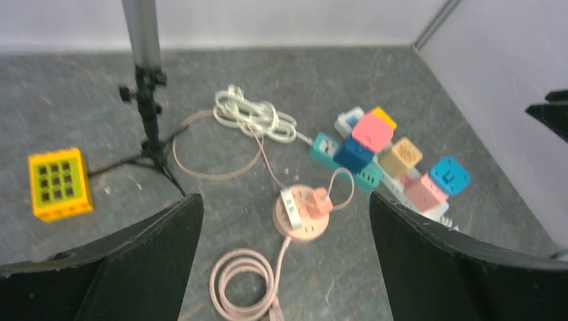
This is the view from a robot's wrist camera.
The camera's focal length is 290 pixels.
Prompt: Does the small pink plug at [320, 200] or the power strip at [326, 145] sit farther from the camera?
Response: The power strip, I'd say.

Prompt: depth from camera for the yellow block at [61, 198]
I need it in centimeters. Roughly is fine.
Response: The depth is 42 cm.

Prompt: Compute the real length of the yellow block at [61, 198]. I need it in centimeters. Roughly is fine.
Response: I make the yellow block at [61, 198] about 10 cm.

